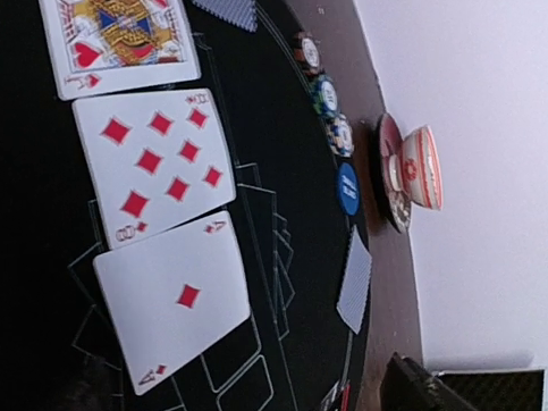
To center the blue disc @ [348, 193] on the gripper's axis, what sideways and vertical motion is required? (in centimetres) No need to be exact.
Move the gripper 9 cm right and 7 cm down.

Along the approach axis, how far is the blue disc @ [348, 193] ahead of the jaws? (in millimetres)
Around 250 mm forward.

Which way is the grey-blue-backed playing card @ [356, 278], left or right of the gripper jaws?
Going by the photo, right.

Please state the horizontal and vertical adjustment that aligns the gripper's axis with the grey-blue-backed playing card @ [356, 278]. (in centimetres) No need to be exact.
Go 10 cm right and 14 cm down.

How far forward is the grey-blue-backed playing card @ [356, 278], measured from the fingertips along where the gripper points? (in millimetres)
214 mm from the fingertips.

